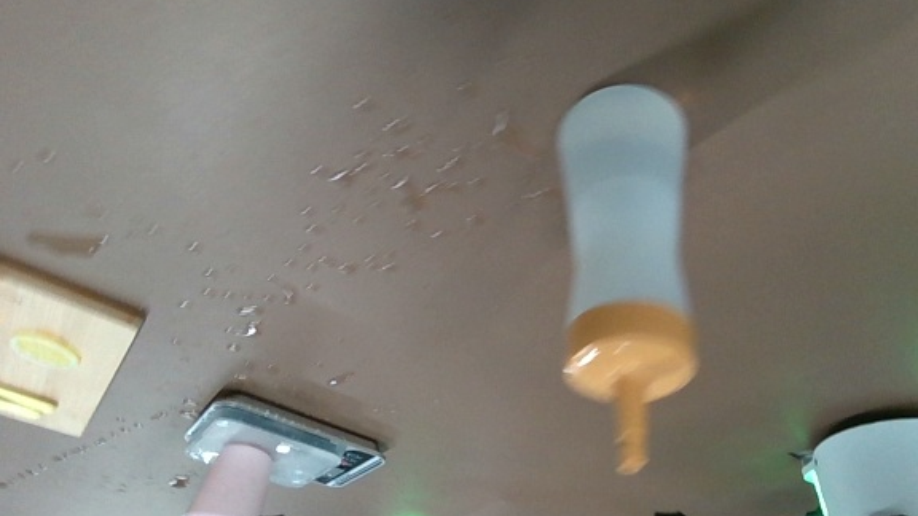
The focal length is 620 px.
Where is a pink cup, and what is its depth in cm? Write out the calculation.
Location: (228, 502)
Edge pixels: (206, 478), (262, 509)
Apparent span = √((262 − 206)² + (509 − 478)²) = 64 px
Actual span ≈ 6.6 cm
Distance from the camera = focal length × actual span ÷ apparent span = 620 × 6.6 ÷ 64 = 63.9 cm
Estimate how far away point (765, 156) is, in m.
0.357
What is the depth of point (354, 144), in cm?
37.5
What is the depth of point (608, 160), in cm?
30.5
